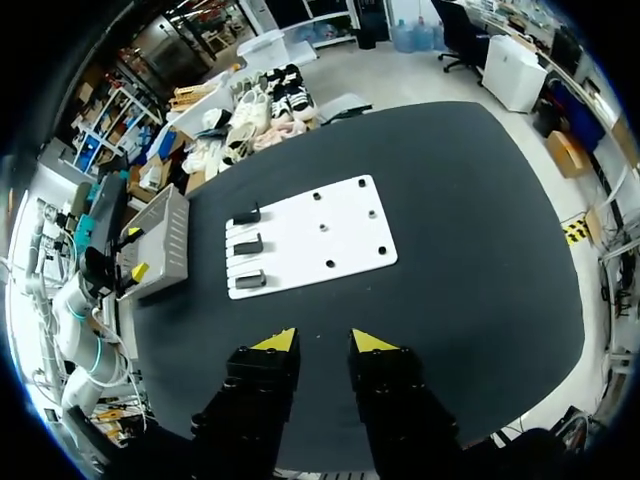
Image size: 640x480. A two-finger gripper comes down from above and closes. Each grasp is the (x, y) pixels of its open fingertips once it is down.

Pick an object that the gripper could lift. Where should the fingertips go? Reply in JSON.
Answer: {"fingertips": [[253, 270], [257, 294]]}

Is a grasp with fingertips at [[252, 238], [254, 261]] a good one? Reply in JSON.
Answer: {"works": true}

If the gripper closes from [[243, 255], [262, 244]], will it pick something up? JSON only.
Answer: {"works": false, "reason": "too_narrow"}

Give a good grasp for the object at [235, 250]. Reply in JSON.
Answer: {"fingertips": [[252, 239], [254, 260]]}

